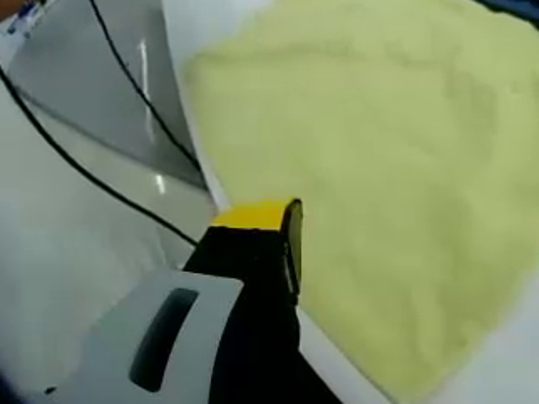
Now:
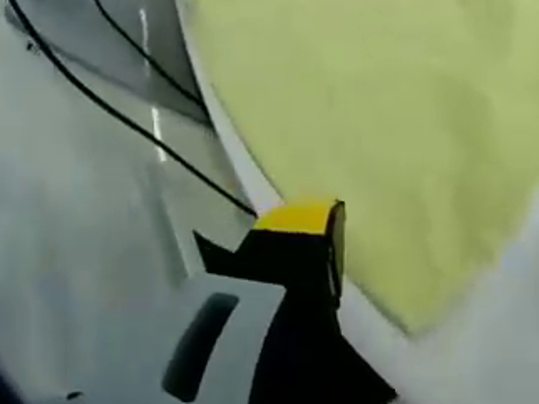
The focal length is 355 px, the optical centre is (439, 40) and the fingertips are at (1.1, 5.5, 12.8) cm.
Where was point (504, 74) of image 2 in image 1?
[487, 181]
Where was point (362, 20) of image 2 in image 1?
[353, 116]
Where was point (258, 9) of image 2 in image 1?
[253, 92]
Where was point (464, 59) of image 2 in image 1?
[449, 163]
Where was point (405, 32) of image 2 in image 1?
[394, 131]
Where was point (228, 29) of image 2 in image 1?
[224, 110]
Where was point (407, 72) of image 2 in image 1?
[395, 174]
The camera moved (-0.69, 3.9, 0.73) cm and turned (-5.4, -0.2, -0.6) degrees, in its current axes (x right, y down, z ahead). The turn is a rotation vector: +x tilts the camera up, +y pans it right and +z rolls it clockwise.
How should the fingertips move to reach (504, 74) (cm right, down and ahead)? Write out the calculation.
Match in image 1: (487, 181)
Lens distortion: too large to triangulate
Depth: about 16.6 cm
Right of the camera = (x - centre x) * depth / focal length = (504 - 439) * 16.6 / 355 = 3.0 cm
Down from the camera = (y - centre y) * depth / focal length = (74 - 40) * 16.6 / 355 = 1.6 cm
Offset = (right, down, depth) - fingertips = (3.0, 1.6, 16.6) - (1.1, 5.5, 12.8) = (1.9, -3.9, 3.8) cm
Would closing now pinch that exact spot? no
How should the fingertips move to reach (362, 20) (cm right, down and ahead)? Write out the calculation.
Match in image 1: (353, 116)
Lens distortion: small
With the camera's turn undone = (353, 116) rotated by (5.4, 0.2, 0.6) degrees = (355, 81)
Parallax in y = 81 - 20 = 61 px
Pixels from centre = 81 - 40 = 41 px
Depth = (focal length * move down - pixels from centre * move ahead) / parallax = (355 * 3.9 - 41 * 0.73) / 61 = (1384.5 - 29.93) / 61 = 1354.57 / 61 = 22.2 cm
Right of the camera = (x - centre x) * depth / focal length = (362 - 439) * 22.2 / 355 = -4.8 cm
Down from the camera = (y - centre y) * depth / focal length = (20 - 40) * 22.2 / 355 = -1.3 cm
Offset = (right, down, depth) - fingertips = (-4.8, -1.3, 22.2) - (1.1, 5.5, 12.8) = (-5.9, -6.8, 9.4) cm
Would closing now pinch that exact spot? no
